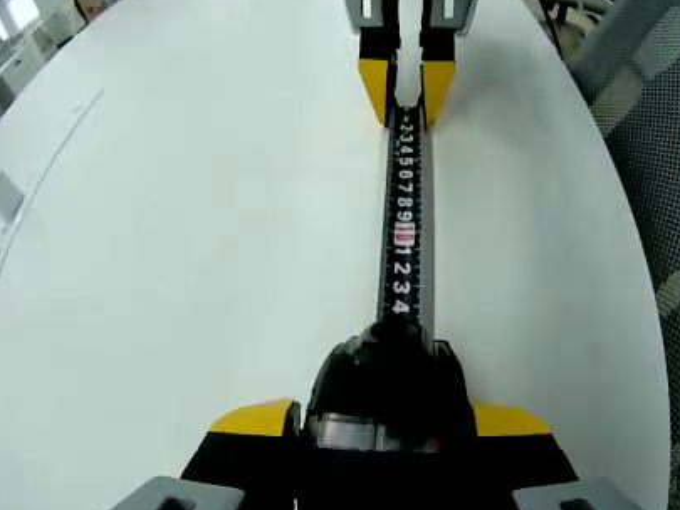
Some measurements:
Q1. Along the viewing direction, how far away is the black tape measure case seen at (380,438), in metres? Round it.
A1. about 0.08m

Q2. Along the viewing direction, how far away is the point at (336,123), in metres? Round it.
A2. about 0.25m

Q3. Along the viewing direction, how far away is the point at (141,282), in metres? Round it.
A3. about 0.21m

Q4. Along the viewing direction, how far away is the point at (601,364), in metres? Round it.
A4. about 0.14m

Q5. Along the viewing direction, how far away is the point at (151,277), in metres? Round it.
A5. about 0.21m

